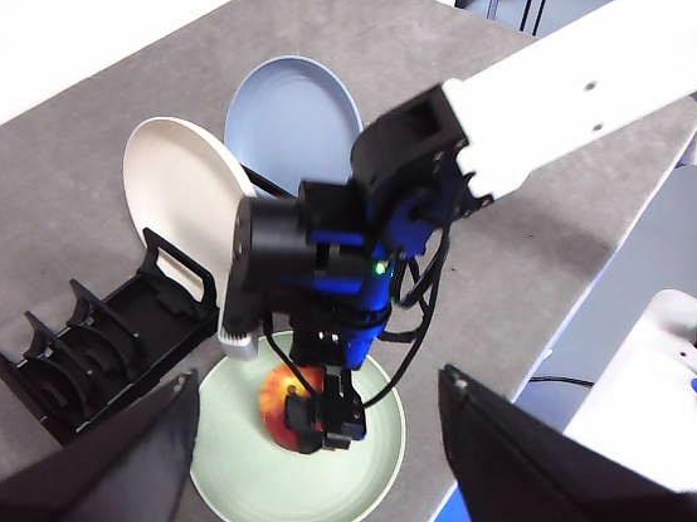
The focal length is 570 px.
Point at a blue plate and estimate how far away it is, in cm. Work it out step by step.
Position in the image: (293, 112)
Edges: (268, 182), (325, 67)
Size in the image = √((325 - 268)² + (182 - 67)²) = 128 px
True size ≈ 15.1 cm
Depth = focal length × true size / size in the image = 570 × 15.1 / 128 = 67.2 cm
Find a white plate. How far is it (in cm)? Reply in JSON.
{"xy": [179, 189], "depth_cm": 59.8}
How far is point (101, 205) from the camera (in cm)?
73.4
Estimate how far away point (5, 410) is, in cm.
56.3
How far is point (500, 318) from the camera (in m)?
0.620
